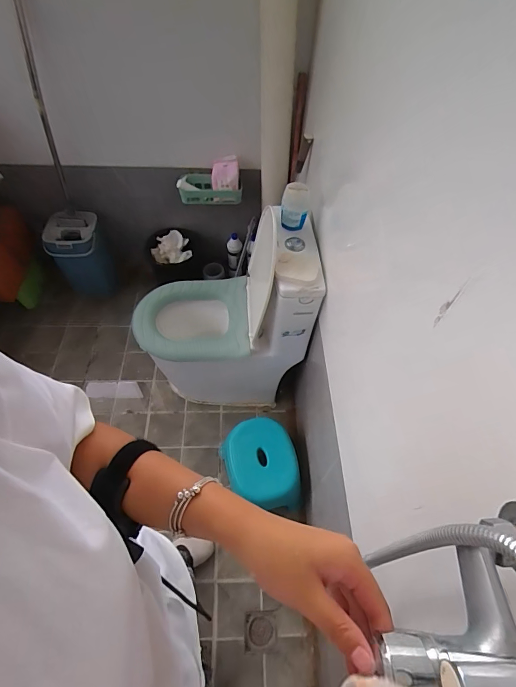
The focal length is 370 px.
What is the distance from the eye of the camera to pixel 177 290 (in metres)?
1.430

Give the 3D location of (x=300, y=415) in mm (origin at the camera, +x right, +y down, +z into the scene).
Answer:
(155, 264, 1354)

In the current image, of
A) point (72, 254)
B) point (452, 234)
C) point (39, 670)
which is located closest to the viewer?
point (39, 670)

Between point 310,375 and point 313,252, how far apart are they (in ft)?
1.407

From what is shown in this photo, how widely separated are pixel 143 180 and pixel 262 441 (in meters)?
1.184

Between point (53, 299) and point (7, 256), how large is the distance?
0.829ft

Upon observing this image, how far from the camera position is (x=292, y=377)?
1.419 meters

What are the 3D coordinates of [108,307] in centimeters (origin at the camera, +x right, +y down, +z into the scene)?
(-74.2, -17.8, 183.7)

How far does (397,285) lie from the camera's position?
1.001 meters

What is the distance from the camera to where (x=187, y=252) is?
5.783ft

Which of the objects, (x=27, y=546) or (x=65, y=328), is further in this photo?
(x=65, y=328)

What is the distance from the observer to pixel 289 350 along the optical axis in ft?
4.100

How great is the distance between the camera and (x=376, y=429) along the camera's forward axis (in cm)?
89.5

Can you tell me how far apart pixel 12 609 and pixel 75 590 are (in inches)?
1.28

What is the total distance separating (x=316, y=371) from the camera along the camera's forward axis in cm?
125.9

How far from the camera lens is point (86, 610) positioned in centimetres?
21.6

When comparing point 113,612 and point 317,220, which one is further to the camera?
point 317,220

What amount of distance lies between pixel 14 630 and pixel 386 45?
4.789ft

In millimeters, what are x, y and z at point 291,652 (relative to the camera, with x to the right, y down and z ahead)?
(102, 942, 1127)

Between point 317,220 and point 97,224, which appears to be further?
point 97,224

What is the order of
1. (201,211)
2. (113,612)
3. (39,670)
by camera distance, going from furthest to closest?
(201,211), (113,612), (39,670)

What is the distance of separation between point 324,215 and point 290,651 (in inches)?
53.37

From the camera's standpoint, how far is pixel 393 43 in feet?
3.584
